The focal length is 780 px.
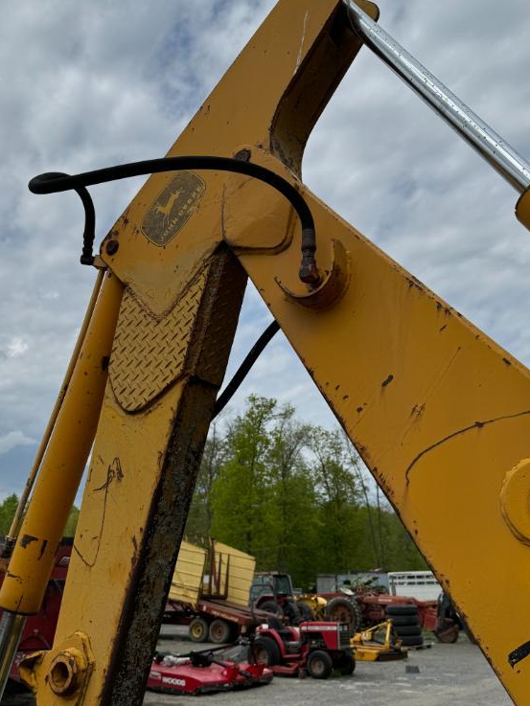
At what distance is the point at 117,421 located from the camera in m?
2.18

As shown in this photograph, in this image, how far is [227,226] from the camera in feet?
6.86

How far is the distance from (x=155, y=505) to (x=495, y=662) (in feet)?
3.07

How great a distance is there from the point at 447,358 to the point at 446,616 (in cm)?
2065

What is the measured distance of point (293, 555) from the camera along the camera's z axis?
3348 centimetres

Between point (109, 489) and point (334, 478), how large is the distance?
34.5 meters

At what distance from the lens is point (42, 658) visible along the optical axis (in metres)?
2.08

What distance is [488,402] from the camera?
5.22ft

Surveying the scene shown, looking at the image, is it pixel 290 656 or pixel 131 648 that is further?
pixel 290 656

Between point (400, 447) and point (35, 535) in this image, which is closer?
point (400, 447)

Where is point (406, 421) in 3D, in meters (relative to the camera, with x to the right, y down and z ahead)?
(0.30, 0.15, 1.67)

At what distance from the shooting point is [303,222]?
185cm

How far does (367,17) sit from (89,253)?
1.08 metres

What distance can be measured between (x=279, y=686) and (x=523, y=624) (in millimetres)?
11645

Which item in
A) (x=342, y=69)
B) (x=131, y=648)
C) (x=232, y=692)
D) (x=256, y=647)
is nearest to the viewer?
(x=131, y=648)

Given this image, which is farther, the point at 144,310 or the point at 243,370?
the point at 243,370

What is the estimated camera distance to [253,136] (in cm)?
221

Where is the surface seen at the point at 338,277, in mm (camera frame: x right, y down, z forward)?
(174, -179, 1828)

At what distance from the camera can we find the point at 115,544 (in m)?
2.05

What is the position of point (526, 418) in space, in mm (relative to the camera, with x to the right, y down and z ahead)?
(516, 128, 1542)

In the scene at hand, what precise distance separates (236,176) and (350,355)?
0.65m

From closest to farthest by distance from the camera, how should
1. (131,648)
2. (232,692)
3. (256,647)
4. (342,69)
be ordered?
(131,648), (342,69), (232,692), (256,647)

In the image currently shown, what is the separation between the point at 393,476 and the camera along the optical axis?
5.45 feet
